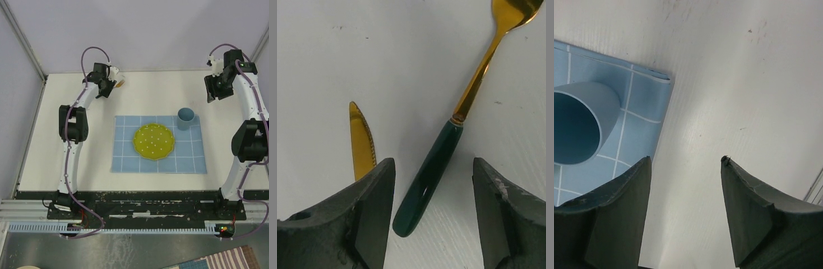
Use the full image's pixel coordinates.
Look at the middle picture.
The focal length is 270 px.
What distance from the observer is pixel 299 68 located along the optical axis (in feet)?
0.568

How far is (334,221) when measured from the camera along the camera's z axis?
2.71 inches

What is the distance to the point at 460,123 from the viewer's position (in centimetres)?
13.8

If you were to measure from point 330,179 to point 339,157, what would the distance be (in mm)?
19

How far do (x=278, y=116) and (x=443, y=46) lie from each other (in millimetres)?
125

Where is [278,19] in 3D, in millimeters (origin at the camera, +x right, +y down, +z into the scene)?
(-83, -71, 170)

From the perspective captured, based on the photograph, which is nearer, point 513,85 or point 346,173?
point 513,85

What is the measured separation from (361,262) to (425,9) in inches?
4.66

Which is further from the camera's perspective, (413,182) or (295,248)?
(413,182)

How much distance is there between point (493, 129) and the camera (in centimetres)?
13.7

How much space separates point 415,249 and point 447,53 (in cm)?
12.5

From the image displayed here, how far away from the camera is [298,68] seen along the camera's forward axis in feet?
0.570

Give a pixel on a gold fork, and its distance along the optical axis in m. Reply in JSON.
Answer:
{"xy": [484, 68], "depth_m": 0.129}

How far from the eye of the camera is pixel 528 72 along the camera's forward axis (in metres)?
0.124

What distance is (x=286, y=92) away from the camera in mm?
182

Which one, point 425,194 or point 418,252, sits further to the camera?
point 418,252

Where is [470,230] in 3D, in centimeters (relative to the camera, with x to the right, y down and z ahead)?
(3.5, 5.8, 15.6)

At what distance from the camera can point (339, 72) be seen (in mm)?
163

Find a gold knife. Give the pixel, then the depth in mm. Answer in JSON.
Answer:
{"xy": [360, 144], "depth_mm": 169}
